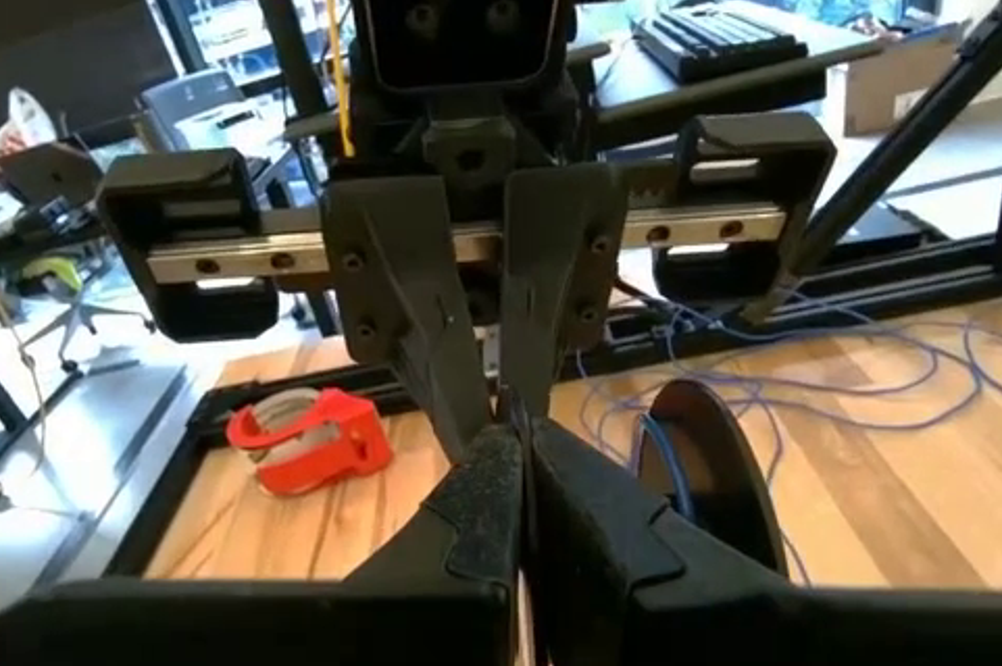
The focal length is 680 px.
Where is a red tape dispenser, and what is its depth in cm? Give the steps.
Pixel: (311, 438)
Edges: (250, 455), (378, 417)
Size in the image = √((378 - 250)² + (455 - 417)²) = 134 px
Physical size ≈ 10.8 cm
Distance from the camera = focal length × physical size / size in the image = 680 × 10.8 / 134 = 54.8 cm
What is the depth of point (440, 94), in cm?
17.7
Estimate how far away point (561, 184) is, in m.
0.16
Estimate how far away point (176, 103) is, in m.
2.41
